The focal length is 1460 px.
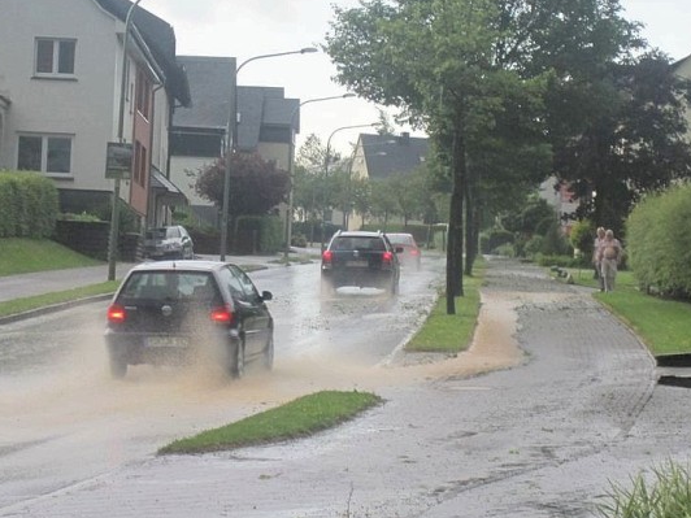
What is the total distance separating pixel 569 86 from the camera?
53662mm

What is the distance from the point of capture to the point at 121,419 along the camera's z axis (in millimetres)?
15408

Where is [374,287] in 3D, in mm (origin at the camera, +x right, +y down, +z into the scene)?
(802, 786, 40286)

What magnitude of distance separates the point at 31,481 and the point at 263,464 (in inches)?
79.2

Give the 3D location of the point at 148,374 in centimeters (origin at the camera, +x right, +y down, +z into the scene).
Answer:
(-268, 158, 1986)

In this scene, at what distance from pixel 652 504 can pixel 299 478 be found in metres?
5.56

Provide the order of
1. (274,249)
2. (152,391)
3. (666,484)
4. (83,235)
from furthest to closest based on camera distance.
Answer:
(274,249)
(83,235)
(152,391)
(666,484)

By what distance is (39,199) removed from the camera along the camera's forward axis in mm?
46192

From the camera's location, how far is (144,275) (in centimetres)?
1913

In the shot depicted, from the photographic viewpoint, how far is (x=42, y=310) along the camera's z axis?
29.6 metres

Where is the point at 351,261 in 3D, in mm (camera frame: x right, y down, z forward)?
(158, 71, 39931)

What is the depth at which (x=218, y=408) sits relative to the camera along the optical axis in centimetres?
1659

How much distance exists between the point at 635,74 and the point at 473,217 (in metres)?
15.7

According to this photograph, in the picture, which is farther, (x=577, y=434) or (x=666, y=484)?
(x=577, y=434)

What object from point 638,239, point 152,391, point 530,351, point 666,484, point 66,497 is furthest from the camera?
point 638,239

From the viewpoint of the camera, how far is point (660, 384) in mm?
19963

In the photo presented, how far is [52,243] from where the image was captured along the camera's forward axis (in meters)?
47.2

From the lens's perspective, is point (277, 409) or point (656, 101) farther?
point (656, 101)

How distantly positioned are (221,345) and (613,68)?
41.1 m

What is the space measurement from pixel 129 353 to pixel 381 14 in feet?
108

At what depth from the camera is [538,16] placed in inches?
2108

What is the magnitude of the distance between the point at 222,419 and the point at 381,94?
35398 mm

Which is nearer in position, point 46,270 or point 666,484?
point 666,484
